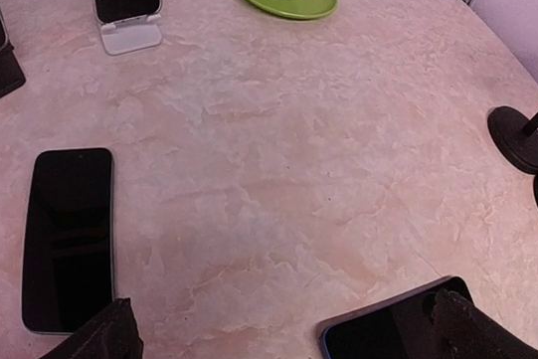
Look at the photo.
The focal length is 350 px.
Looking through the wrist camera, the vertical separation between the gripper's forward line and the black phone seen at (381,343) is 6 inches down.
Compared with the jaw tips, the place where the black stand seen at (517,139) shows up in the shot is higher.
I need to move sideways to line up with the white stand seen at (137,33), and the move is 6 inches to the left.
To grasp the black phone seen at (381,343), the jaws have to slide right.
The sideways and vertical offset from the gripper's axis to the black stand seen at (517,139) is 13 inches to the right and 3 inches down.
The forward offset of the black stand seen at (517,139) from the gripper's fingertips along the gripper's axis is 12 inches.
